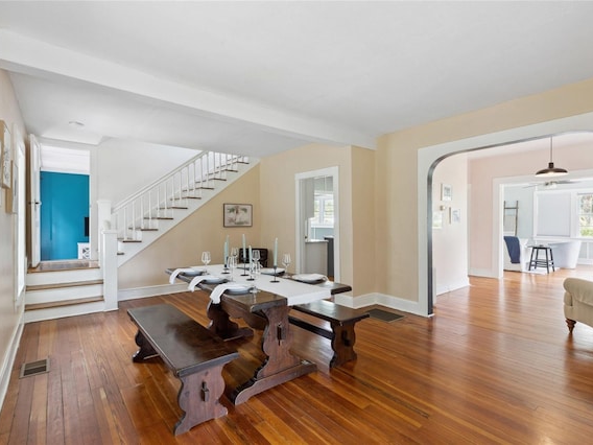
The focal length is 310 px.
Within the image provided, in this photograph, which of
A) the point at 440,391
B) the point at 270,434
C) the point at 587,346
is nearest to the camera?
the point at 270,434

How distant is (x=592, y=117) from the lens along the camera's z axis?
9.08 ft

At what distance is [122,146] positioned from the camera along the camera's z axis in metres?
6.35

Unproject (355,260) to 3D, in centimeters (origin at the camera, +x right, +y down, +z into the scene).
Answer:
(90, 57, 466)

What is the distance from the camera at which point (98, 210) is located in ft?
18.4

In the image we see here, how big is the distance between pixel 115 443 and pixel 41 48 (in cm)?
274

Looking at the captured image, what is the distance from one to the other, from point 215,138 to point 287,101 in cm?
207

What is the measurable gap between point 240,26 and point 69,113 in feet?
10.4

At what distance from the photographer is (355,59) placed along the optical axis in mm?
2516

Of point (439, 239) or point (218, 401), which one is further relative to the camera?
point (439, 239)

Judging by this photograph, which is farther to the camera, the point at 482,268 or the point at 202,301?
the point at 482,268

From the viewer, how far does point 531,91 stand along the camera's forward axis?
306 cm

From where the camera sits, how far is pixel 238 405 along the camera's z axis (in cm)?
222

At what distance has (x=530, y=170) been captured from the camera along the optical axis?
626 cm

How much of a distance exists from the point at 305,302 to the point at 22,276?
3738mm

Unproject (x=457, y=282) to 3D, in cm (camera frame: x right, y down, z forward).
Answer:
(305, 113, 574)

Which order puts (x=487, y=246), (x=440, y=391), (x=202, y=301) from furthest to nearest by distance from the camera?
(x=487, y=246)
(x=202, y=301)
(x=440, y=391)

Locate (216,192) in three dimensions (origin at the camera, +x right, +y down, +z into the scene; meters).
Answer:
(-1.59, -0.60, 6.35)

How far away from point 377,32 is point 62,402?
11.3ft

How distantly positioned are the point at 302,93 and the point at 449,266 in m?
4.22

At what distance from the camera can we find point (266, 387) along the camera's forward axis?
2408mm

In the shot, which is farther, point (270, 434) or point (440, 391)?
point (440, 391)

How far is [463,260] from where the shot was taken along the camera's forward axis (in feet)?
19.4
